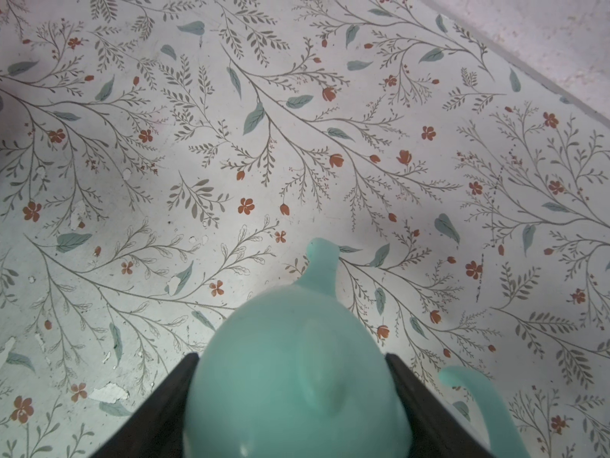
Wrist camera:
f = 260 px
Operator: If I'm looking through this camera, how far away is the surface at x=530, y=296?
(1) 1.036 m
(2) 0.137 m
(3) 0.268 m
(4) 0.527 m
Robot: 3
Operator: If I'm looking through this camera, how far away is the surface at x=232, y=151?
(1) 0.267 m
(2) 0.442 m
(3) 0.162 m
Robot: 1
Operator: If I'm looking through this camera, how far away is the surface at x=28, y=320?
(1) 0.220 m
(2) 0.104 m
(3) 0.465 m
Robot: 1
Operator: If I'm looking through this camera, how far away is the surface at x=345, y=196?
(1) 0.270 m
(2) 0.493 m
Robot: 1
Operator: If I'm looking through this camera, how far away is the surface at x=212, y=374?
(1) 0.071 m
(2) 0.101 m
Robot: 1
